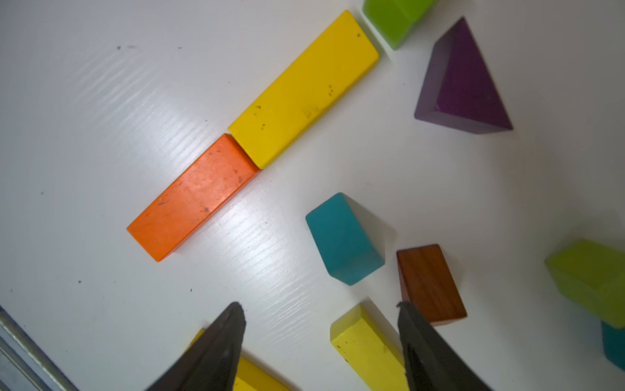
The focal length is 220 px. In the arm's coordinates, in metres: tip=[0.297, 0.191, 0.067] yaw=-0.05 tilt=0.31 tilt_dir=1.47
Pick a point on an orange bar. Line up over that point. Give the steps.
Orange bar: at (222, 170)
Spot straight below the gripper: (317, 253)
Error right in the image: about -0.059 m
Error up in the image: about 0.056 m
Image right, in the arm's axes = (cos(yaw), sin(yaw)) = (cos(-0.05), sin(-0.05)) = (0.999, -0.050)
Image up, in the arm's axes = (-sin(yaw), cos(yaw)) = (0.050, 0.999)
Move = error right * image right + error up * image up = -0.059 * (0.999, -0.050) + 0.056 * (0.050, 0.999) = (-0.056, 0.059) m
Goal = tip + move = (0.297, 0.191) + (-0.056, 0.059) = (0.241, 0.250) m
Distance to move = sqrt((-0.056)^2 + 0.059^2) = 0.081 m
Lined up to begin with (within 0.02 m)? 0.081 >= 0.02, so no
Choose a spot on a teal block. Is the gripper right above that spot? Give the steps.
Teal block: at (350, 255)
Spot straight below the gripper: (317, 253)
Error right in the image: about 0.018 m
Error up in the image: about 0.011 m
Image right, in the arm's axes = (cos(yaw), sin(yaw)) = (cos(-0.05), sin(-0.05)) = (0.999, -0.050)
Image up, in the arm's axes = (-sin(yaw), cos(yaw)) = (0.050, 0.999)
Move = error right * image right + error up * image up = 0.018 * (0.999, -0.050) + 0.011 * (0.050, 0.999) = (0.019, 0.010) m
Goal = tip + move = (0.297, 0.191) + (0.019, 0.010) = (0.316, 0.201) m
Distance to move = sqrt(0.019^2 + 0.010^2) = 0.021 m
Lined up (within 0.02 m)? 0.021 >= 0.02, so no
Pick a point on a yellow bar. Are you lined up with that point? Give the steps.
Yellow bar: at (341, 54)
Spot straight below the gripper: (317, 253)
Error right in the image: about 0.013 m
Error up in the image: about 0.116 m
Image right, in the arm's axes = (cos(yaw), sin(yaw)) = (cos(-0.05), sin(-0.05)) = (0.999, -0.050)
Image up, in the arm's axes = (-sin(yaw), cos(yaw)) = (0.050, 0.999)
Move = error right * image right + error up * image up = 0.013 * (0.999, -0.050) + 0.116 * (0.050, 0.999) = (0.019, 0.115) m
Goal = tip + move = (0.297, 0.191) + (0.019, 0.115) = (0.316, 0.306) m
Distance to move = sqrt(0.019^2 + 0.115^2) = 0.117 m
Lined up (within 0.02 m)? 0.117 >= 0.02, so no
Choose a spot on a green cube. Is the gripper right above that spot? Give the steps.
Green cube: at (574, 273)
Spot straight below the gripper: (317, 253)
Error right in the image: about 0.156 m
Error up in the image: about -0.002 m
Image right, in the arm's axes = (cos(yaw), sin(yaw)) = (cos(-0.05), sin(-0.05)) = (0.999, -0.050)
Image up, in the arm's axes = (-sin(yaw), cos(yaw)) = (0.050, 0.999)
Move = error right * image right + error up * image up = 0.156 * (0.999, -0.050) + (-0.002) * (0.050, 0.999) = (0.156, -0.010) m
Goal = tip + move = (0.297, 0.191) + (0.156, -0.010) = (0.453, 0.181) m
Distance to move = sqrt(0.156^2 + (-0.010)^2) = 0.156 m
Lined up (within 0.02 m)? 0.156 >= 0.02, so no
